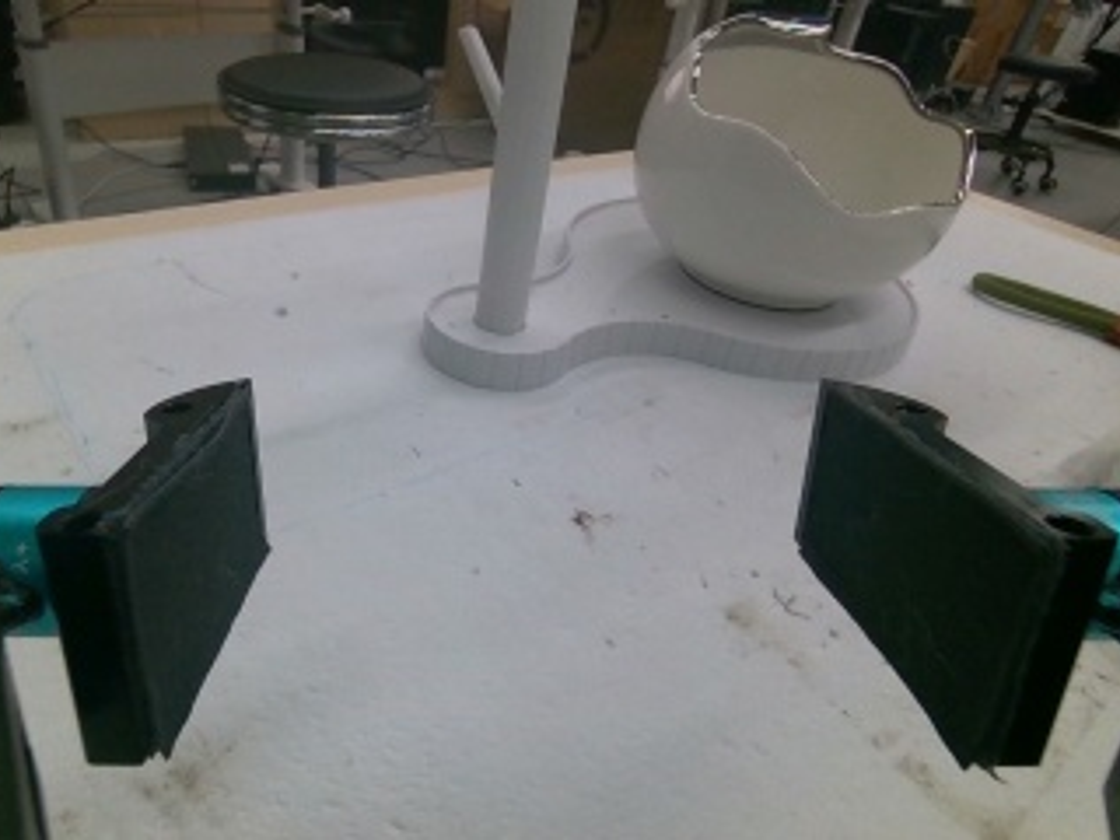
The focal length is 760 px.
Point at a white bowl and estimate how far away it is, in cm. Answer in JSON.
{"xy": [803, 173], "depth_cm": 27.5}
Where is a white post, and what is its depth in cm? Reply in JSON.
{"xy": [540, 36], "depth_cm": 23.6}
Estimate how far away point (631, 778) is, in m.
0.17
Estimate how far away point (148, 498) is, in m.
0.07
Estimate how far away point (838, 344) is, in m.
0.32
